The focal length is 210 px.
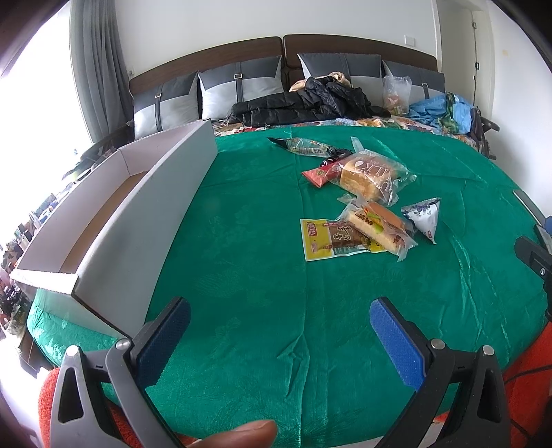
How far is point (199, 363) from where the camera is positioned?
163 millimetres

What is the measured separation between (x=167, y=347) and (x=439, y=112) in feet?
5.84

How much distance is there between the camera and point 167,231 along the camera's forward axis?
27.3 centimetres

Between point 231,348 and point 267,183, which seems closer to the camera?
point 231,348

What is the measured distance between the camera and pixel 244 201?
340 millimetres

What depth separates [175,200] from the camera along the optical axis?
29.7 centimetres

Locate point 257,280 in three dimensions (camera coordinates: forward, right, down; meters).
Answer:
(0.227, -0.023, 0.048)

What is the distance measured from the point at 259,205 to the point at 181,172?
145 millimetres

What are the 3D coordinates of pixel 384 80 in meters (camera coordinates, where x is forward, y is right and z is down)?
(1.038, 0.724, -1.074)

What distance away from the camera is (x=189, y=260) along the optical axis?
259 mm

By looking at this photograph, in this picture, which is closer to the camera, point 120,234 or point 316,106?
point 120,234

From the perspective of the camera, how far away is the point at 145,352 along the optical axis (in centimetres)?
6.1

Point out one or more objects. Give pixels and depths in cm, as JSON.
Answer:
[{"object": "triangular white pouch", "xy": [424, 219], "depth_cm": 23.0}, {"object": "wrapped sandwich", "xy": [378, 226], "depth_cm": 23.5}, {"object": "bagged bread loaf", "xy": [371, 177], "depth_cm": 27.6}, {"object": "dark packet", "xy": [304, 146], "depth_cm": 43.8}, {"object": "red bar", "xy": [319, 172], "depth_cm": 34.4}, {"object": "flat yellow packet", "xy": [323, 238], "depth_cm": 25.7}]

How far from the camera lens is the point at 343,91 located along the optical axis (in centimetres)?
84.5

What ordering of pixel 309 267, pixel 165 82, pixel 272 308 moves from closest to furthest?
1. pixel 272 308
2. pixel 309 267
3. pixel 165 82

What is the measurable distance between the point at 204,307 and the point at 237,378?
86 millimetres

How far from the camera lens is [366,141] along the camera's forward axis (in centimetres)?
49.8

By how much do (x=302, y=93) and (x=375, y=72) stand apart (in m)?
0.64
